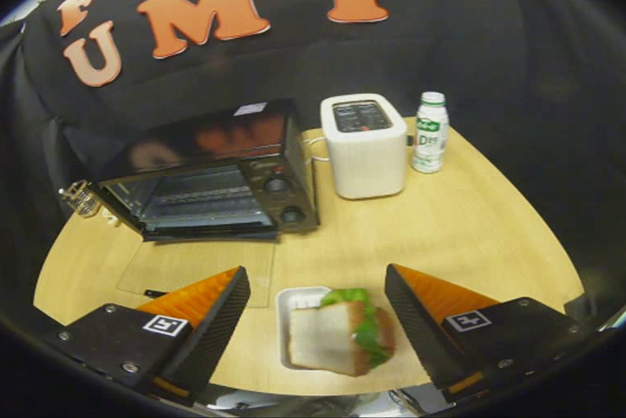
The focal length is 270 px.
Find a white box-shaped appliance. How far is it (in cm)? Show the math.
Pixel: (361, 122)
Endpoints: (328, 149), (406, 140)
Size in the image = sqrt((406 - 328)^2 + (149 - 140)^2) = 79 px
Actual size ≈ 11.4 cm
Distance = focal length * actual size / size in the image = 270 * 11.4 / 79 = 39.0 cm
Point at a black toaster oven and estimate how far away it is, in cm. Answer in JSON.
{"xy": [246, 160], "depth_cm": 29.1}
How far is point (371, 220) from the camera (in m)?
0.412
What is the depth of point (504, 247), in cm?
30.8
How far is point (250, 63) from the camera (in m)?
0.619
